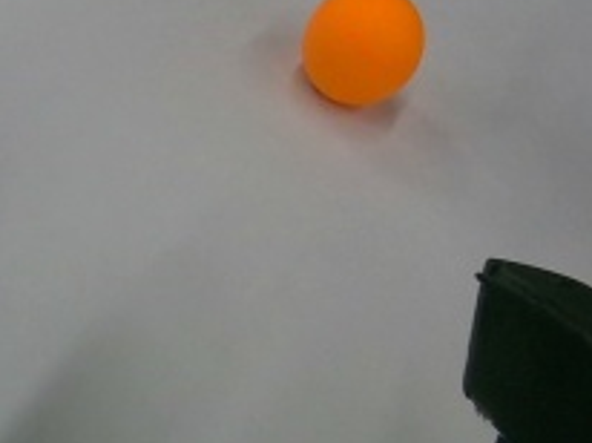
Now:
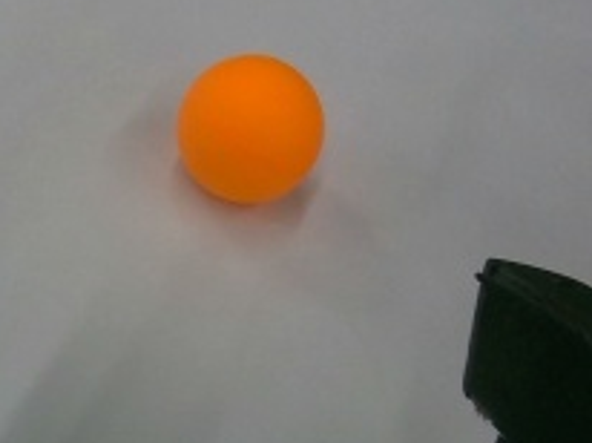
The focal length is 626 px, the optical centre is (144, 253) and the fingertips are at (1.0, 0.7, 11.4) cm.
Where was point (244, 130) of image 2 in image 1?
[364, 37]
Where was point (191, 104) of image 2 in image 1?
[316, 20]
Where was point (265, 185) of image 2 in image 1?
[375, 86]
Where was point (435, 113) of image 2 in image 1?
[506, 62]
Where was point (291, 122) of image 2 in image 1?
[403, 34]
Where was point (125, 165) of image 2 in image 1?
[252, 69]
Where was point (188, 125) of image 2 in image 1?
[312, 36]
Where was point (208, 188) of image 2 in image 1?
[322, 90]
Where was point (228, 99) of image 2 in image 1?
[349, 16]
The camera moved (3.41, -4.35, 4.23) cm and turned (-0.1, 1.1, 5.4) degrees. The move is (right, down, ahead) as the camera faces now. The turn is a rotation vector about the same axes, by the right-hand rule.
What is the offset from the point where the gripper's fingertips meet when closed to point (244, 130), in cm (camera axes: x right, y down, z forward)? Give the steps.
Same point in image 1: (364, 37)
Lens distortion: small
With the camera's turn undone = (364, 37) rotated by (0.1, -1.1, -5.4) degrees = (330, 18)
Shift in y = 18 - 130 = -112 px
Pixels from centre = 18 - 253 = -235 px
Depth = (focal length × move down - pixels from centre × move ahead) / shift = (626 × (-4.35) - (-235) × 4.23) / (-112) = (-2723.1 - (-994.05)) / (-112) = -1729.05 / (-112) = 15.4 cm
Right of the camera = (x - centre x) × depth / focal length = (244 - 144) × 15.4 / 626 = 2.5 cm
Down from the camera = (y - centre y) × depth / focal length = (130 - 253) × 15.4 / 626 = -3.0 cm
From the fingertips = (right, down, depth) - fingertips = (2.5, -3.0, 15.4) - (1.0, 0.7, 11.4) = (1.5, -3.7, 4.0) cm
Is that point where the fingertips would close? no
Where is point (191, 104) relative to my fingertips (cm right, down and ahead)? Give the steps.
Same point in image 1: (316, 20)
Lens distortion: small
With the camera's turn undone = (316, 20) rotated by (0.1, -1.1, -5.4) degrees = (281, 5)
Shift in y = 5 - 104 = -99 px
Pixels from centre = 5 - 253 = -248 px
Depth = (focal length × move down - pixels from centre × move ahead) / shift = (626 × (-4.35) - (-248) × 4.23) / (-99) = (-2723.1 - (-1049.04)) / (-99) = -1674.06 / (-99) = 16.9 cm
Right of the camera = (x - centre x) × depth / focal length = (191 - 144) × 16.9 / 626 = 1.3 cm
Down from the camera = (y - centre y) × depth / focal length = (104 - 253) × 16.9 / 626 = -4.0 cm
From the fingertips = (right, down, depth) - fingertips = (1.3, -4.0, 16.9) - (1.0, 0.7, 11.4) = (0.3, -4.7, 5.5) cm
Is that point where the fingertips would close? no
